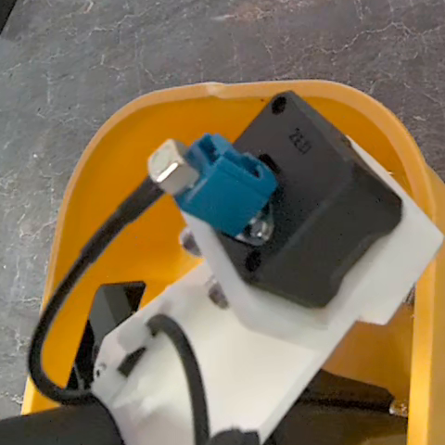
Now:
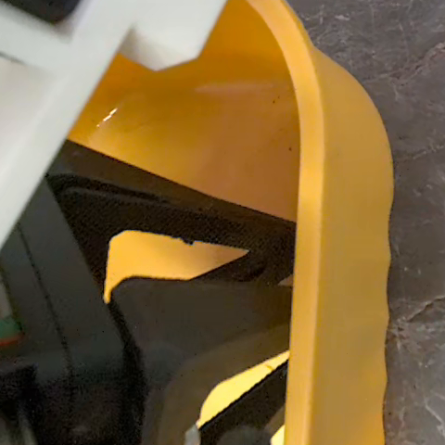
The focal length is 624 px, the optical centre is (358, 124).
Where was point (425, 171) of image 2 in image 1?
out of view
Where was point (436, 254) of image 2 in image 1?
out of view
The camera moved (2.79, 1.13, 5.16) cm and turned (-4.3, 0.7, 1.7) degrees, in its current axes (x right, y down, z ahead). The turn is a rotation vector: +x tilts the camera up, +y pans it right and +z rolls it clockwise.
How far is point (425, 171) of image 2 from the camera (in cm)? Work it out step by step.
Same point in image 1: out of view, so can't triangulate
Depth ~ 19.0 cm
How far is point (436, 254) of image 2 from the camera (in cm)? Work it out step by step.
Same point in image 1: out of view, so can't triangulate
Depth ~ 18.4 cm
